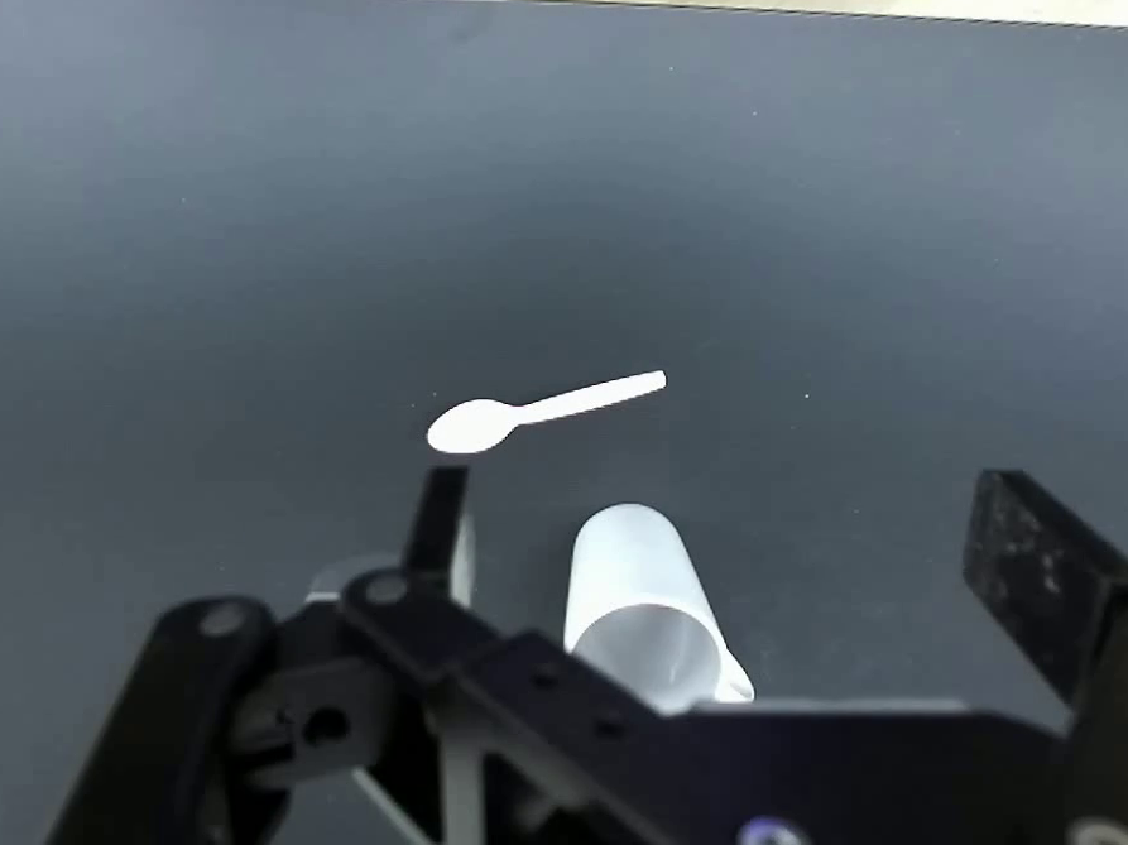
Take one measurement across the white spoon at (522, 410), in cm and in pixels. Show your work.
Actual span ≈ 12.4 cm
Opposite edges: (428, 442), (621, 377)
Apparent span = sqrt((621 - 428)^2 + (442 - 377)^2) = 204 px
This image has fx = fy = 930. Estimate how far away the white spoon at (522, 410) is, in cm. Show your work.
Depth = focal length * actual span / apparent span = 930 * 12.4 / 204 = 56.5 cm
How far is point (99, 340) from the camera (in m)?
0.558
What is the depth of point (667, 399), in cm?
56.4
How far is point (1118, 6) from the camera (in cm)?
115.4
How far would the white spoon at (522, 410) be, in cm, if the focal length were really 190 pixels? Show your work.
Depth = focal length * actual span / apparent span = 190 * 12.4 / 204 = 11.5 cm
